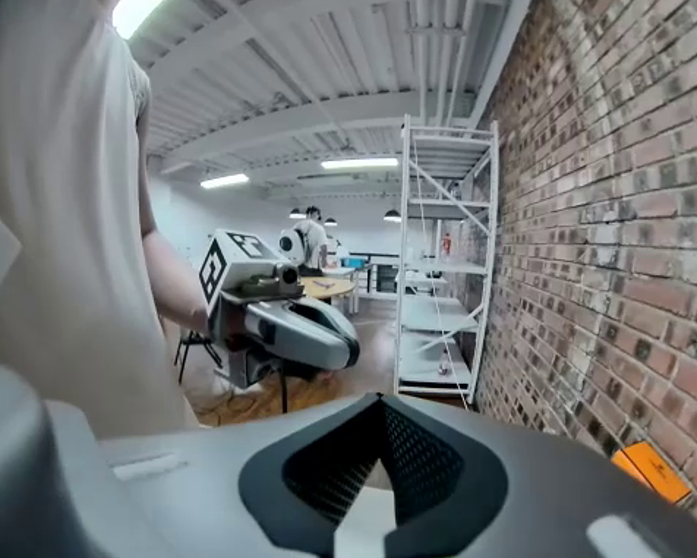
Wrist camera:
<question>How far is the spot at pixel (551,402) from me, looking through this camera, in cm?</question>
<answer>46.0 centimeters</answer>
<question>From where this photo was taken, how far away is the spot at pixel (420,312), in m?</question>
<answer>2.023 meters</answer>
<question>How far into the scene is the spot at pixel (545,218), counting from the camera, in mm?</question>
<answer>609 millimeters</answer>
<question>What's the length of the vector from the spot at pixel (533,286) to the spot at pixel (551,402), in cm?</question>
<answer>44.5 centimeters</answer>
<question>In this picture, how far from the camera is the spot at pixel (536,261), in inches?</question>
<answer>26.5 inches</answer>
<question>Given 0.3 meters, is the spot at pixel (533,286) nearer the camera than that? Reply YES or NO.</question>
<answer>NO</answer>
